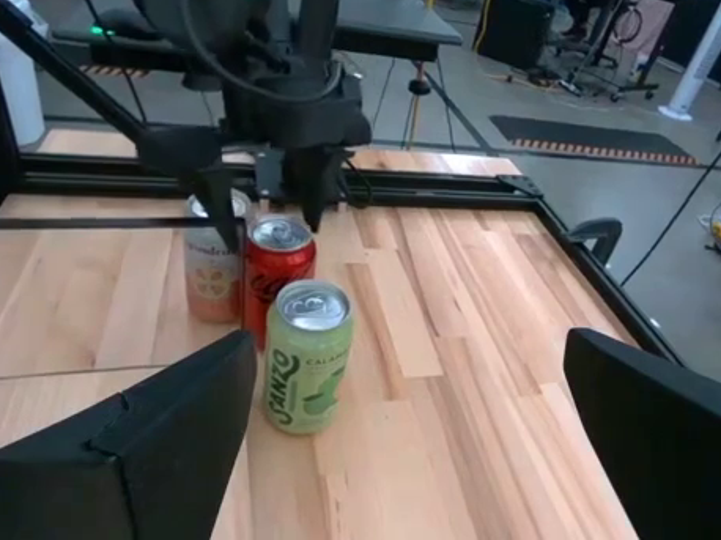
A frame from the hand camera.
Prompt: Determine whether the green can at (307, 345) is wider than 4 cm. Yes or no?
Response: Yes.

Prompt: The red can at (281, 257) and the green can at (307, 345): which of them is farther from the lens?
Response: The red can.

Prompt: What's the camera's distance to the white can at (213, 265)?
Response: 45.6 cm.

